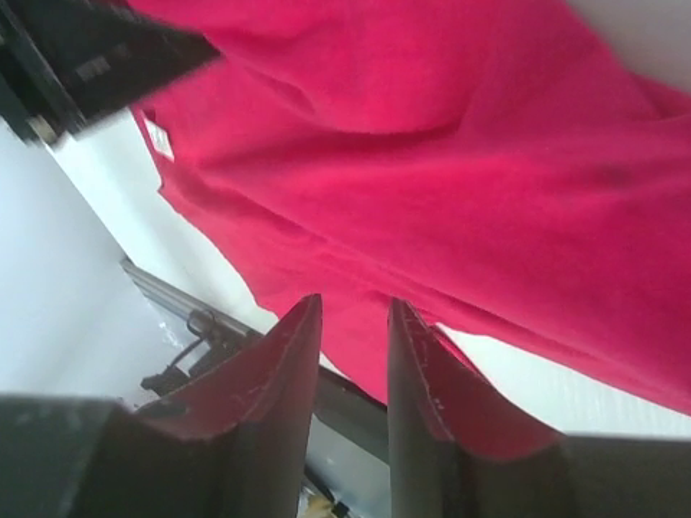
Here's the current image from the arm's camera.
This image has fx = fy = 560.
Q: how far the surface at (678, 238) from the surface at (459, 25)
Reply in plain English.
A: Looks like 11.2 centimeters.
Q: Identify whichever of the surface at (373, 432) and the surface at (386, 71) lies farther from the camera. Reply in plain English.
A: The surface at (373, 432) is the farther one.
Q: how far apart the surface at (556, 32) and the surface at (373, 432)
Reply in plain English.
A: Looks like 50.2 centimeters.
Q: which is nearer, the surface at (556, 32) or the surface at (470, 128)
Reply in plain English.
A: Pretty sure it's the surface at (556, 32).
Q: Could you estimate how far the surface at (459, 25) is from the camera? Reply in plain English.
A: Its depth is about 19.8 centimeters.
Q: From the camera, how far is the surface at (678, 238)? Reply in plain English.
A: Estimated at 19.4 centimeters.
